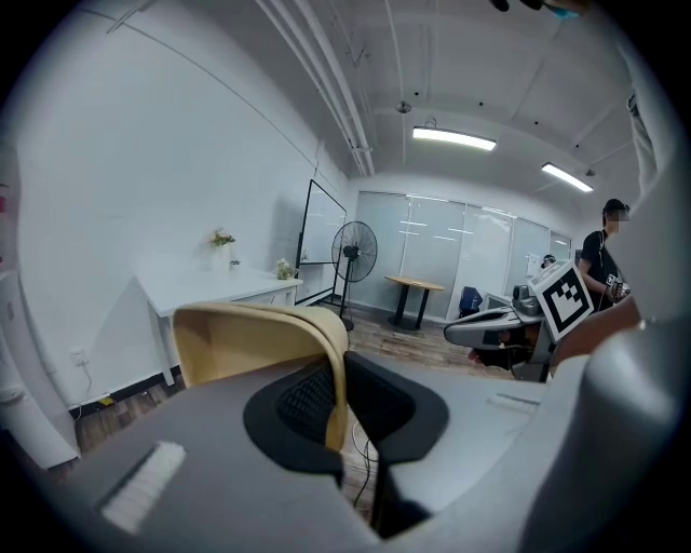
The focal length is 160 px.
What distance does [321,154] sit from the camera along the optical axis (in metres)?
2.141

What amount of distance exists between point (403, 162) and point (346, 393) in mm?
3905

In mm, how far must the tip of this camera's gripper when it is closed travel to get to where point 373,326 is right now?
2430

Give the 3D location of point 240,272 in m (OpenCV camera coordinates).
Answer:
(-0.747, -0.011, 1.109)

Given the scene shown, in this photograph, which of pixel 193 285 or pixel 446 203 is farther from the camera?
pixel 446 203

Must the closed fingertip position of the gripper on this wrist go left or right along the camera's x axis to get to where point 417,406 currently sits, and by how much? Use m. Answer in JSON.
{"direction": "right", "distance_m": 0.022}

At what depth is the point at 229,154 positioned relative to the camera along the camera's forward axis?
0.916 metres

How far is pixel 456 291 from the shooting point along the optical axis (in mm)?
2850

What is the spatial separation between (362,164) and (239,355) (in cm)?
347.5

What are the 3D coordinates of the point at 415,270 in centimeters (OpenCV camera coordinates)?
(150.0, -7.2, 308.4)

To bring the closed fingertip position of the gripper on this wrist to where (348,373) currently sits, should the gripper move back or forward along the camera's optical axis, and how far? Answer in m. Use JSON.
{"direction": "back", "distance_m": 0.018}

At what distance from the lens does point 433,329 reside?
2505 mm

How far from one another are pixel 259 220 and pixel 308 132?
1.457 m

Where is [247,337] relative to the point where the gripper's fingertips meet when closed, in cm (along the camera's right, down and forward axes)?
(-9.3, 0.5, 2.3)

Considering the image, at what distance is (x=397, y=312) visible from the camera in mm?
2657

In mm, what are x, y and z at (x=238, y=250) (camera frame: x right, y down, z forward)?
(-851, -202, 1225)

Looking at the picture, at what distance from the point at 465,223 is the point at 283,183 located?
3.329m

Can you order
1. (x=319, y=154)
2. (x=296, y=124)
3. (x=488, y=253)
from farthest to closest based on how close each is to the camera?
(x=488, y=253), (x=319, y=154), (x=296, y=124)

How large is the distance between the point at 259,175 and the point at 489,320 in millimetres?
1720

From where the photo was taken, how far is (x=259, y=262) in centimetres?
149.2

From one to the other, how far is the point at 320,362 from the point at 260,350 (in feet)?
0.262

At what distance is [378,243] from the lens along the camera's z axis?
3273mm

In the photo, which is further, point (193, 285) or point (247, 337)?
point (193, 285)

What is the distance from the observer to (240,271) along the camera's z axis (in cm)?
113.0

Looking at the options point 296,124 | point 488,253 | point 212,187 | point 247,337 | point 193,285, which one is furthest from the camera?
point 488,253

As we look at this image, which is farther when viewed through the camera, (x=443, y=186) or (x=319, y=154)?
(x=443, y=186)

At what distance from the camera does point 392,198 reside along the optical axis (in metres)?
3.125
